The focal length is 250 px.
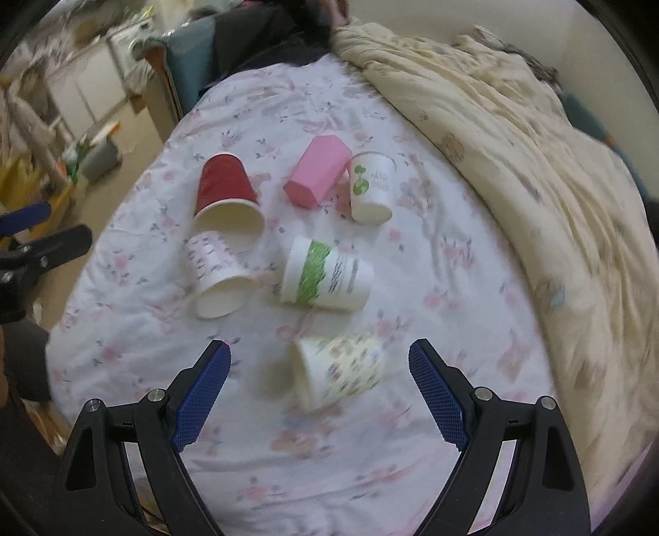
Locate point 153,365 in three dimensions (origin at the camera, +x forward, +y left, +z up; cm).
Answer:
(23.1, 18.8, -10.3)

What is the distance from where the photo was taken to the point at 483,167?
0.316m

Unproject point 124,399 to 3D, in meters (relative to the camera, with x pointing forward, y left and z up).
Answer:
(0.204, 0.228, -0.147)

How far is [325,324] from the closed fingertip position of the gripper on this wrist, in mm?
141

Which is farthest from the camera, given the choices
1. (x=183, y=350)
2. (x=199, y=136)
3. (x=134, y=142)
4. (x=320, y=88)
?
(x=134, y=142)

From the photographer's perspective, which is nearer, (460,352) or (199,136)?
(460,352)

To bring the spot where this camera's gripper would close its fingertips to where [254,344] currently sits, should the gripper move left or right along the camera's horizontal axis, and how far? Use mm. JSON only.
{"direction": "left", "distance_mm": 71}

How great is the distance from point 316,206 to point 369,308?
0.504ft

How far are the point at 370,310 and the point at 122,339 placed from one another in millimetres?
304

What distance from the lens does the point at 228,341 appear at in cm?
25.8

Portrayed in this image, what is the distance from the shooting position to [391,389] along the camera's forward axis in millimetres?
240

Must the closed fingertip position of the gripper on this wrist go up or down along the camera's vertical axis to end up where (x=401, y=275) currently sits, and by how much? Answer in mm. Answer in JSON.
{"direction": "up", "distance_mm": 35}

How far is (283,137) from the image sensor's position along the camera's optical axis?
390 millimetres

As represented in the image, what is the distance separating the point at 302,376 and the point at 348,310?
0.088 meters

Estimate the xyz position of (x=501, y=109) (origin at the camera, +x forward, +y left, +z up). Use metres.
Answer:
(0.425, -0.477, 0.430)

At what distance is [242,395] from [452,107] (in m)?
0.566

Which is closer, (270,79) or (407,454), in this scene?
(407,454)

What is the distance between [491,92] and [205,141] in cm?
73.3

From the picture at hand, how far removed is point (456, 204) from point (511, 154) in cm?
16.9

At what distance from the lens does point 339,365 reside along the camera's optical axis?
195mm

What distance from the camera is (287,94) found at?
451mm

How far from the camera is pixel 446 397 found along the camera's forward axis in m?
0.074

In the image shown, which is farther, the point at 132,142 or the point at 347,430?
the point at 132,142

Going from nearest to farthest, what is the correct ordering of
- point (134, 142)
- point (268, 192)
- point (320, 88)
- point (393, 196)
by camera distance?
point (393, 196) < point (268, 192) < point (320, 88) < point (134, 142)

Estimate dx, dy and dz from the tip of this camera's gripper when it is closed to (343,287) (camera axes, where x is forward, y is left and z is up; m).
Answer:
(0.106, -0.022, 0.024)

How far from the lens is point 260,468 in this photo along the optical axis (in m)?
0.191

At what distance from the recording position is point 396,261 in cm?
30.8
